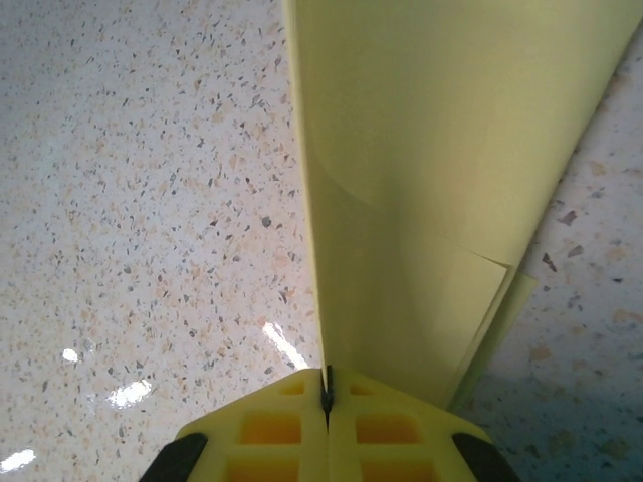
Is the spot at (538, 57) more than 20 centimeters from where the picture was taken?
Nope
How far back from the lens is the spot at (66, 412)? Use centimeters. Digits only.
16.4
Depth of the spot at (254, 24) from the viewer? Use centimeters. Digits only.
14.0
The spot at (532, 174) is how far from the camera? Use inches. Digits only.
3.3
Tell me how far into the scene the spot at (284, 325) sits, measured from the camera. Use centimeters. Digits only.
11.5
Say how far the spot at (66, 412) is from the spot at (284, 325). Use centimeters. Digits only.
11.8
